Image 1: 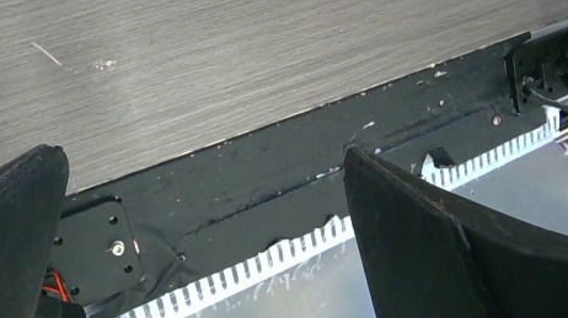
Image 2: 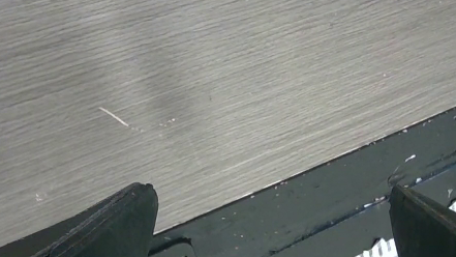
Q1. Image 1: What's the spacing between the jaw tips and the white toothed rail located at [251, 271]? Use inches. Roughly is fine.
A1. 11 inches

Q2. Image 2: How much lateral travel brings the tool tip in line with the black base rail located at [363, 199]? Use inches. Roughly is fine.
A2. 3 inches right

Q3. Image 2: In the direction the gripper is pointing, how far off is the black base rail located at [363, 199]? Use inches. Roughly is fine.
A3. 5 inches

